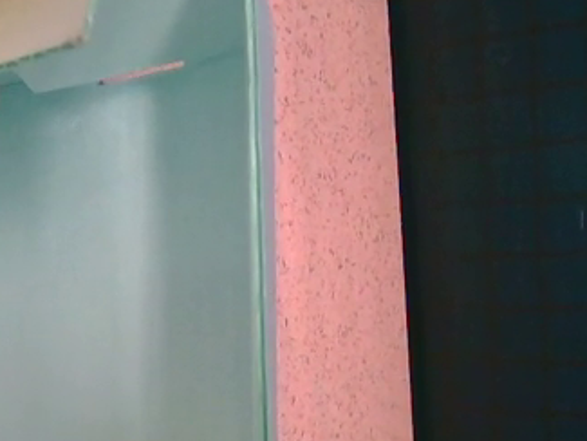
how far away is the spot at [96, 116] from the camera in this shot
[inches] 6.0
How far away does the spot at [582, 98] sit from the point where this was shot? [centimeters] 47.9
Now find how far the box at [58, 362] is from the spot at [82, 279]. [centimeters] 1.8
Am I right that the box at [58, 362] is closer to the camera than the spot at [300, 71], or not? yes
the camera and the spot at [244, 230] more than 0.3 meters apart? no
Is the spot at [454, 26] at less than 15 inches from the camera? no
